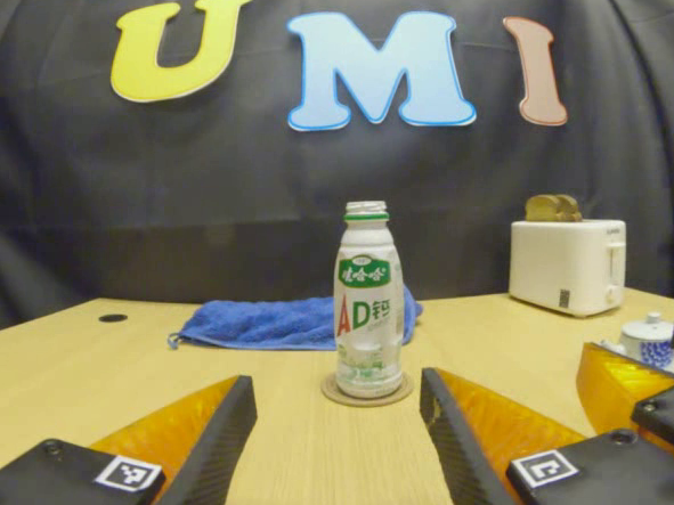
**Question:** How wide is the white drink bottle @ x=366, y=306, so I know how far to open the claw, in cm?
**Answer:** 6.3 cm.

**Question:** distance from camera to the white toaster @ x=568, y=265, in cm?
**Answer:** 49.0 cm.

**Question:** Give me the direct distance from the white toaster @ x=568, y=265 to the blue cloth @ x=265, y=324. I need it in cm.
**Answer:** 48.6 cm.

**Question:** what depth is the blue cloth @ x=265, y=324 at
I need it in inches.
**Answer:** 20.2 in.

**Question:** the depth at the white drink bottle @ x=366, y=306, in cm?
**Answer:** 31.4 cm.

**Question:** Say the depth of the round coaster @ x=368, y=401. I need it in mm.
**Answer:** 318 mm.

